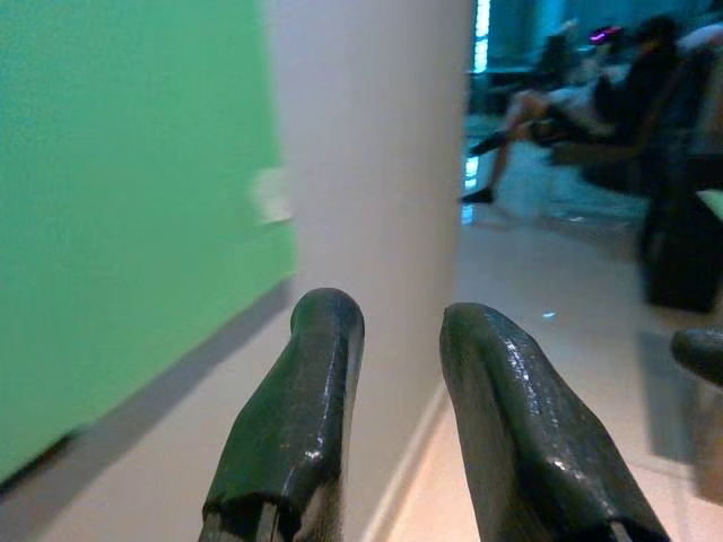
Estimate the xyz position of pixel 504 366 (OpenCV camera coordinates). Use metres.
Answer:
(0.021, 0.015, 0.071)

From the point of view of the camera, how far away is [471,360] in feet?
0.265

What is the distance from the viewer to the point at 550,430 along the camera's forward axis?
0.060 m

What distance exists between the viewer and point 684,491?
0.986m

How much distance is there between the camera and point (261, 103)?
1.099 feet

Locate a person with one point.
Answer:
(588, 90)

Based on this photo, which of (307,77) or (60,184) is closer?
(60,184)

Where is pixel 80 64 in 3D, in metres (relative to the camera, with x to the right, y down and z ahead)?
(-0.135, -0.097, 0.214)

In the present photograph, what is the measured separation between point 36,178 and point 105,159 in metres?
0.036

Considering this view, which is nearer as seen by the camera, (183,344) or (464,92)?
(183,344)

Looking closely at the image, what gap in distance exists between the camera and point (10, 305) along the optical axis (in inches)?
8.07

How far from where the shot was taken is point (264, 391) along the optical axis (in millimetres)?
68

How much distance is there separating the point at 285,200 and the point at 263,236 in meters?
0.040

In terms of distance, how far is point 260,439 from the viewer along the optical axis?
60 mm

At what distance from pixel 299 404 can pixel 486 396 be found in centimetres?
2.9

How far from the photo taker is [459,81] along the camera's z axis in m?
0.903

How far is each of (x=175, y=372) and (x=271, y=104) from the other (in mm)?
208
